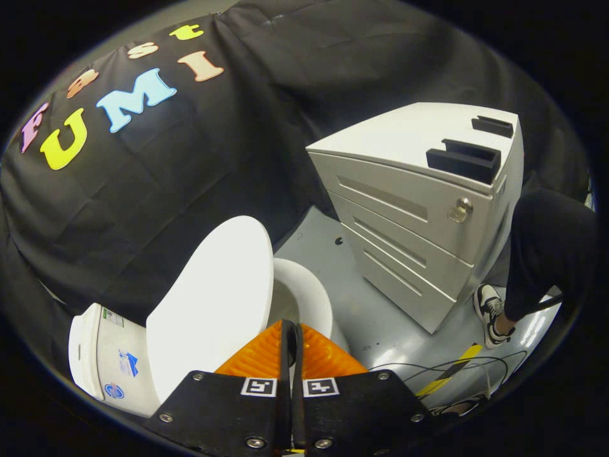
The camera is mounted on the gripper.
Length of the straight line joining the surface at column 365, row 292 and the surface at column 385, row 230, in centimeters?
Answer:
Around 40.6 cm.
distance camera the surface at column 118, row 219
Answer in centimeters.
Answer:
Depth: 66.1 cm.
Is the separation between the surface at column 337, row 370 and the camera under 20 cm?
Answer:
yes
